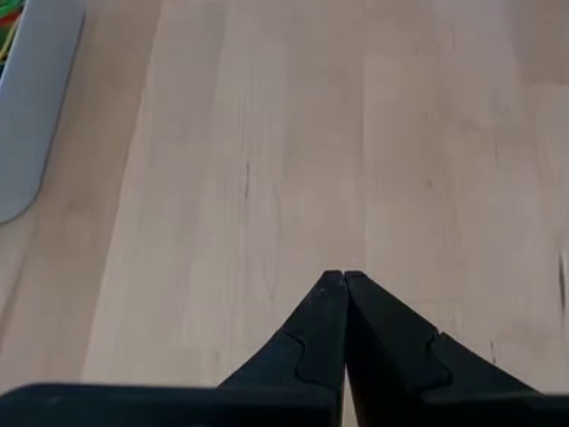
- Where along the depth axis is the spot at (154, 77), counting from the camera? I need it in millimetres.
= 300
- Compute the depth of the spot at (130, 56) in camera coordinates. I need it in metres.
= 0.309
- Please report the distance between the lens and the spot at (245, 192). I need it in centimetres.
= 26.2
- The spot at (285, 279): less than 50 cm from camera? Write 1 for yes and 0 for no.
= 1
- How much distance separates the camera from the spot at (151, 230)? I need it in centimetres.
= 25.7
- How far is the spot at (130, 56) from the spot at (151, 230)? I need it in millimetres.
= 129
